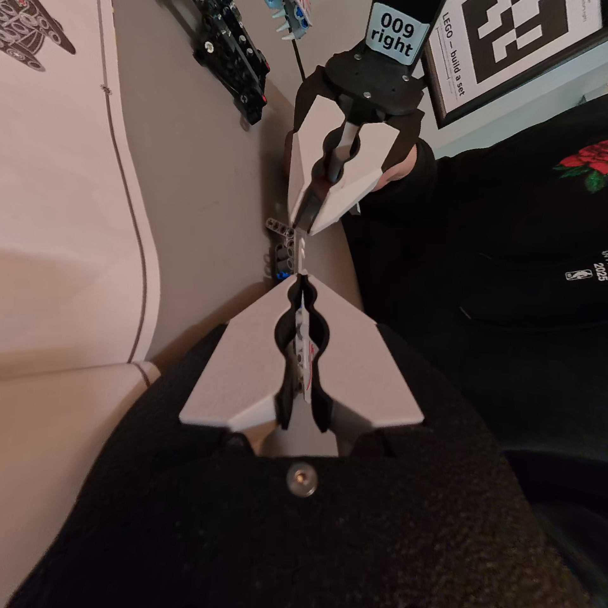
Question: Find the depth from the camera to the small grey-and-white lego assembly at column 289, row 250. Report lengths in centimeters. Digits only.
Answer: 16.2

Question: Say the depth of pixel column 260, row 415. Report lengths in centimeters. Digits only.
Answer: 6.7

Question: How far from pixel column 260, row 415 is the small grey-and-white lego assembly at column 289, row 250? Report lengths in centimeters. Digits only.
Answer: 11.5

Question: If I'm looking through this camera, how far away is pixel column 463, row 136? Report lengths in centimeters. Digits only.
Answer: 209.5

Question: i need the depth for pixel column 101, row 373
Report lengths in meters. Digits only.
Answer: 0.079

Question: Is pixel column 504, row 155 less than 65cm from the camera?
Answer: Yes.

